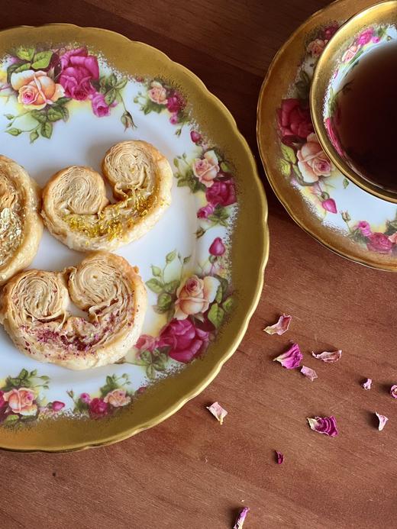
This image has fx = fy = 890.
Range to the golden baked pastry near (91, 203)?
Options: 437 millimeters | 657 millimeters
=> 437 millimeters
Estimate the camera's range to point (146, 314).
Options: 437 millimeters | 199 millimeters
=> 437 millimeters
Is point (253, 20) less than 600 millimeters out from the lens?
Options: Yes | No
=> Yes
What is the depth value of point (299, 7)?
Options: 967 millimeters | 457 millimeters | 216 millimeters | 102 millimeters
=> 457 millimeters
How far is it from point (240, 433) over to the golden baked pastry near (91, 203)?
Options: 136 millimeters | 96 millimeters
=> 136 millimeters
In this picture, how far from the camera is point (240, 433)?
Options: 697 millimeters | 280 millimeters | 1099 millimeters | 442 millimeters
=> 442 millimeters
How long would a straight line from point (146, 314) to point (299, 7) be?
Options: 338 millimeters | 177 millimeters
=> 177 millimeters
